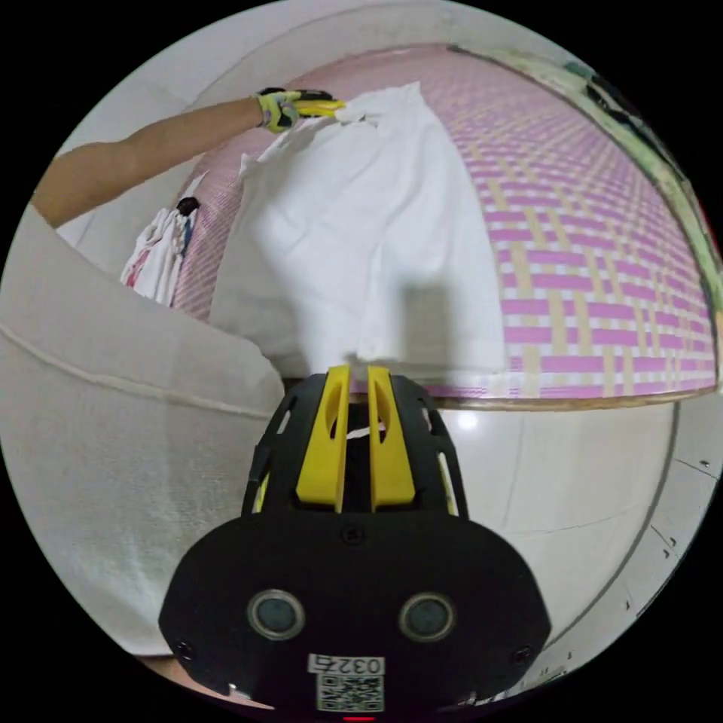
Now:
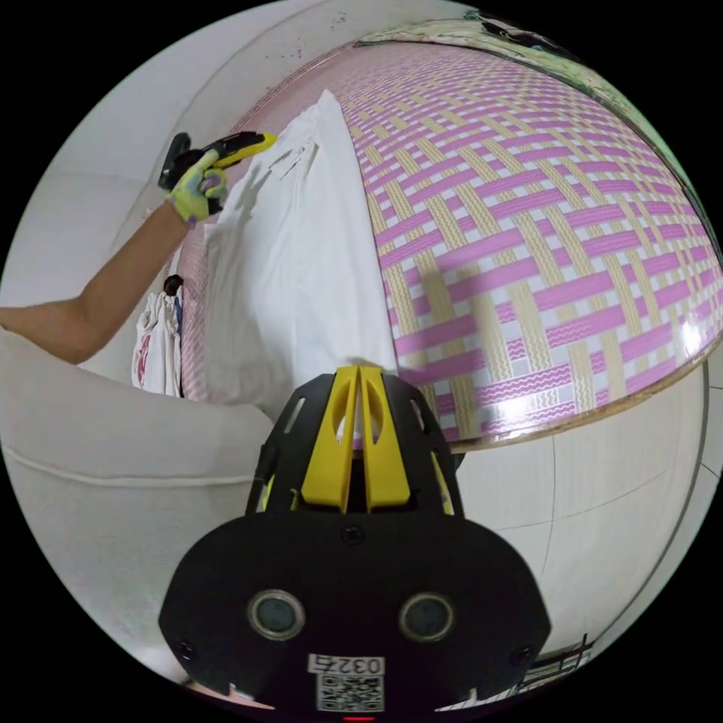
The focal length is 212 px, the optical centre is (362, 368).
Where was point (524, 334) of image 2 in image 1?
[577, 326]
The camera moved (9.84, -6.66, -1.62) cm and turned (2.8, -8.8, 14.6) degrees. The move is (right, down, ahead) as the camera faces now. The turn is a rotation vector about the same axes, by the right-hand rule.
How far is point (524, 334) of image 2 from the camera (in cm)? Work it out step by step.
Match in image 1: (577, 326)
Lens distortion: too large to triangulate
Estimated depth ≈ 13.1 cm
